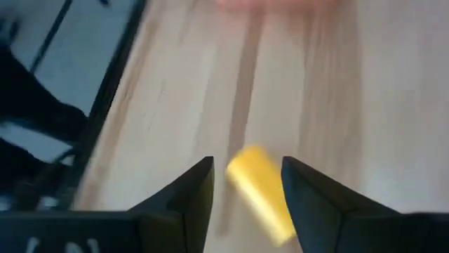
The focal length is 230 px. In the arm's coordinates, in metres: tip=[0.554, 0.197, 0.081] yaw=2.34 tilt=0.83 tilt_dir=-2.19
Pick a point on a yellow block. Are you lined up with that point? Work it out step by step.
Yellow block: pixel (261, 189)
Going straight down, the gripper lands at: (256, 187)
Error right in the picture: about 0.003 m
Error up in the picture: about -0.001 m
Picture right, in the arm's axes = (cos(yaw), sin(yaw)) = (cos(2.34), sin(2.34)) = (-0.696, 0.718)
Picture up, in the arm's axes = (-sin(yaw), cos(yaw)) = (-0.718, -0.696)
Move = error right * picture right + error up * picture up = 0.003 * (-0.696, 0.718) + (-0.001) * (-0.718, -0.696) = (-0.001, 0.003) m
Target = tip + move = (0.554, 0.197) + (-0.001, 0.003) = (0.553, 0.200) m
Distance to move = sqrt((-0.001)^2 + 0.003^2) = 0.003 m
Lined up (within 0.02 m)? 0.003 < 0.02, so yes
